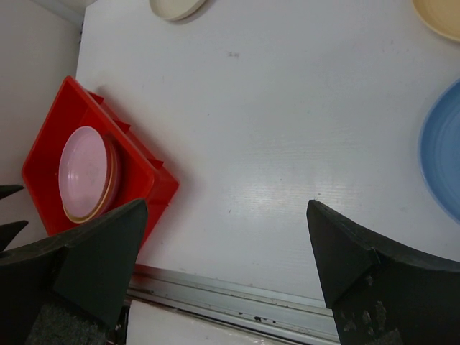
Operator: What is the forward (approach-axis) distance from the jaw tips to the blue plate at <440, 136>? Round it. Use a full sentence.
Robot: For the fingertips to be even with the blue plate at <440, 136>, the arm must advance 15 cm.
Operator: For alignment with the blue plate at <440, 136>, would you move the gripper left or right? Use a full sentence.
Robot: To line up with the blue plate at <440, 136>, the gripper must shift right.
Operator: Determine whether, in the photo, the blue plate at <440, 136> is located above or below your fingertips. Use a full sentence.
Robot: In the photo, the blue plate at <440, 136> is above the fingertips.
